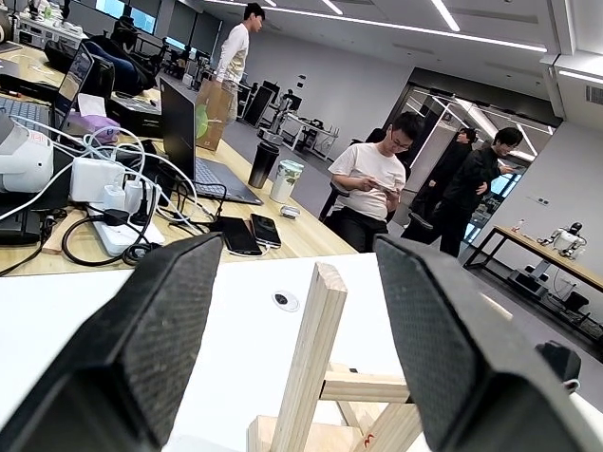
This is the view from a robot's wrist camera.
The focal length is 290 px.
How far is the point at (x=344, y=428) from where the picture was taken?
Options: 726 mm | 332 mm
332 mm
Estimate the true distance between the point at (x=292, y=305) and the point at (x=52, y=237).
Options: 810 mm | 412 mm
412 mm
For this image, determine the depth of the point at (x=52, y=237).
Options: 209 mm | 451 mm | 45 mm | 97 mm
451 mm
